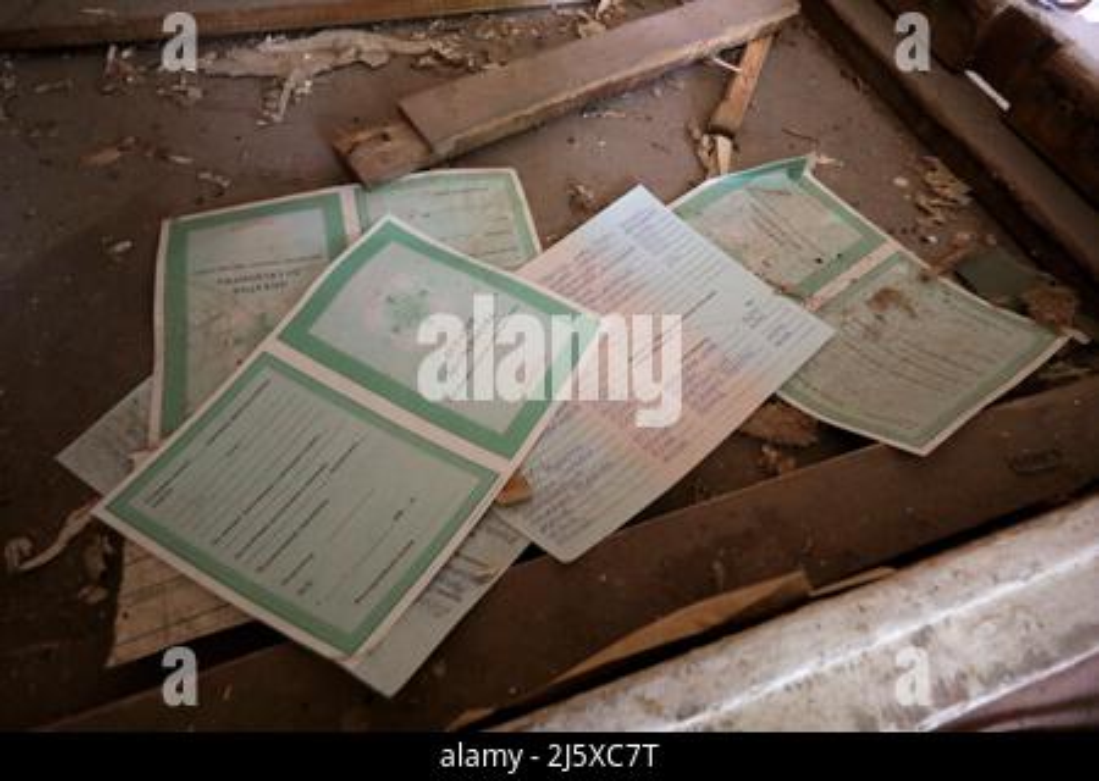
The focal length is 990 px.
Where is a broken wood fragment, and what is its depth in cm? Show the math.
Location: (741, 89)
Opposite edges: (719, 133), (765, 35)
Span in pixels = √((765 - 719)² + (133 - 35)²) = 108 px
Real span ≈ 8.0 cm
Distance from the camera = focal length · real span / span in pixels = 990 · 8.0 / 108 = 73.3 cm
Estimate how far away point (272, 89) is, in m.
0.716
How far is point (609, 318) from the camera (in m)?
0.611
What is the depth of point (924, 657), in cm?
44.4
